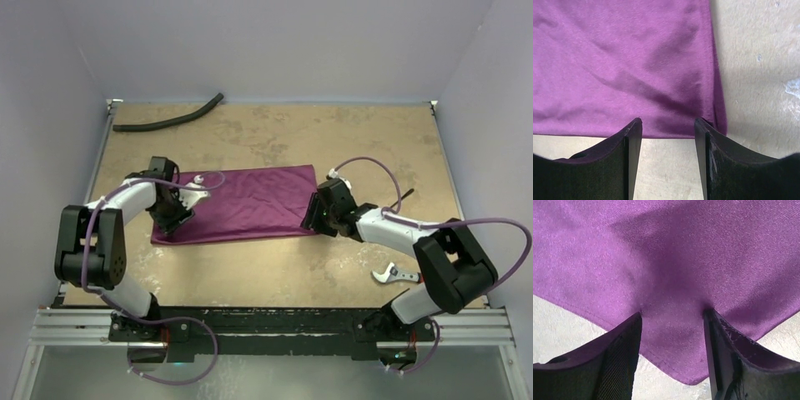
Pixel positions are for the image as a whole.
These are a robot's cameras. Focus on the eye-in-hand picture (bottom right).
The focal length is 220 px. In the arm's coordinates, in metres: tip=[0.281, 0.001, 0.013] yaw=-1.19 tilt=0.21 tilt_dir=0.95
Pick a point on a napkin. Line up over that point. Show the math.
Napkin: at (682, 229)
Where the gripper would land: (677, 312)
Offset right in the picture ≈ 0.004 m
Offset up in the picture ≈ 0.060 m
Picture right, in the arm's axes = (cos(yaw), sin(yaw)) = (cos(-1.19), sin(-1.19)) = (0.372, -0.928)
Picture up, in the arm's axes = (-sin(yaw), cos(yaw)) = (0.928, 0.372)
Move = offset right × picture right + offset up × picture up = 0.004 × (0.372, -0.928) + 0.060 × (0.928, 0.372) = (0.057, 0.019) m
Target = tip + move = (0.281, 0.001) + (0.057, 0.019) = (0.338, 0.020) m
Length of the move = √(0.057² + 0.019²) = 0.060 m
Lined up to begin with (within 0.02 m)? 0.060 ≥ 0.02, so no
